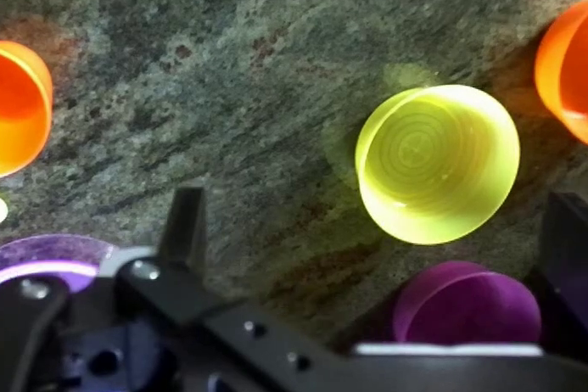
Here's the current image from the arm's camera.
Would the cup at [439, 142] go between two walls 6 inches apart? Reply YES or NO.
YES.
